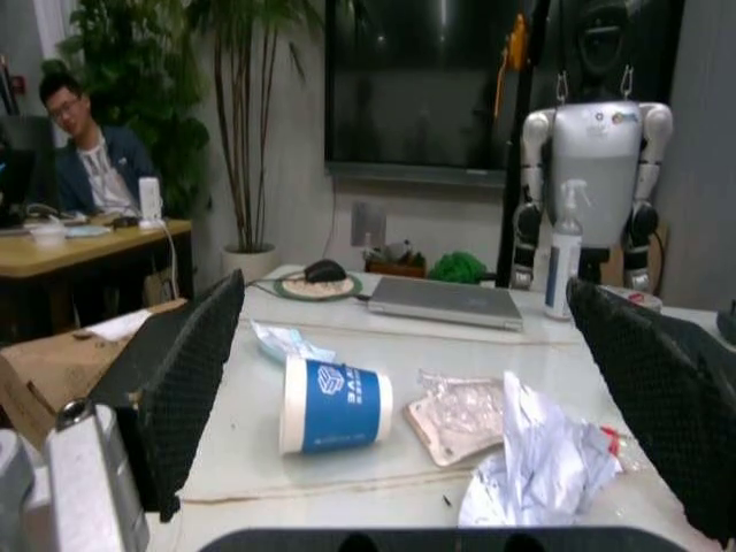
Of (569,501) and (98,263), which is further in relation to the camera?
(98,263)

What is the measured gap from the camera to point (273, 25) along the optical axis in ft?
7.658

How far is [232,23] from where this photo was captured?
2382mm

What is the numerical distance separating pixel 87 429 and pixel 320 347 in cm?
57.5

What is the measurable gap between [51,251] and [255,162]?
1.631m

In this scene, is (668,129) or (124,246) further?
(124,246)

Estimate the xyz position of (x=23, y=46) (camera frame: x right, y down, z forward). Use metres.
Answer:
(-2.489, -1.247, 2.695)

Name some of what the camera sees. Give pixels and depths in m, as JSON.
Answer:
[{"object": "cup", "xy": [335, 403], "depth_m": 0.395}]

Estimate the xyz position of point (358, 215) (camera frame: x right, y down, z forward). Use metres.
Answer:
(-0.042, -0.258, 2.129)

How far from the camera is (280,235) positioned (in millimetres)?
2845

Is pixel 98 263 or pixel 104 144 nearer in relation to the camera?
pixel 98 263

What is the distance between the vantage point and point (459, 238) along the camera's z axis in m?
2.577

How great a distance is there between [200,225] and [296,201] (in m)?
0.831

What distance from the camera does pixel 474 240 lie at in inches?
100.75

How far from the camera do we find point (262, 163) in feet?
8.441

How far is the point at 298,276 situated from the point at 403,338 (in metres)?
0.395

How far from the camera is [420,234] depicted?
2628mm

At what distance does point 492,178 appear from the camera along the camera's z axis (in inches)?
92.37
